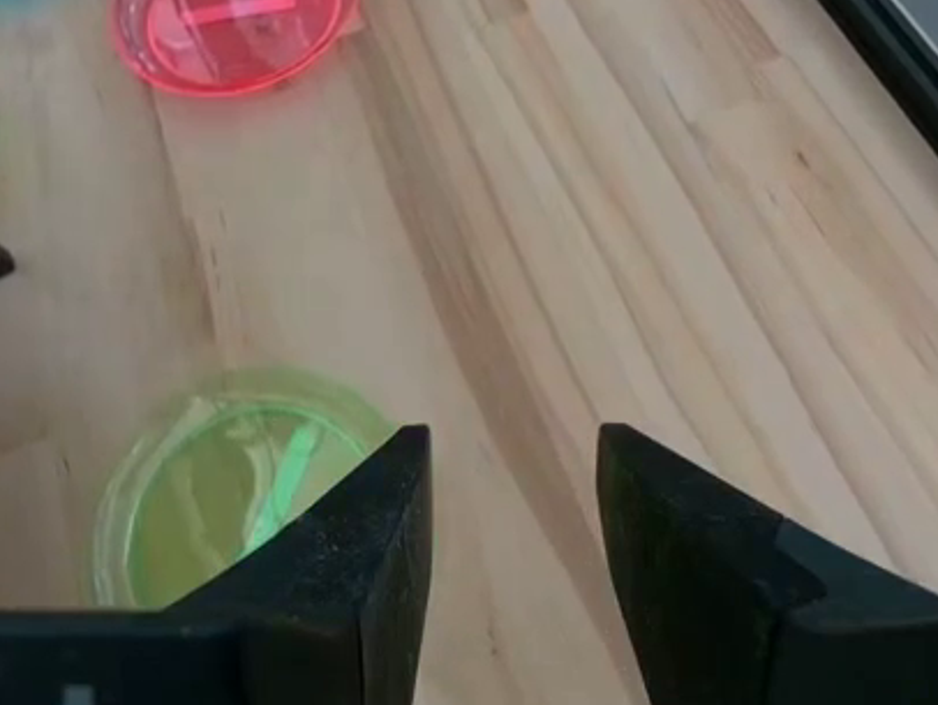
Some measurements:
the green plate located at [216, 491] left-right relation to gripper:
Left
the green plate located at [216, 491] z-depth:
35.8 centimeters
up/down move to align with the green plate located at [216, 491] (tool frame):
14.3 centimeters down
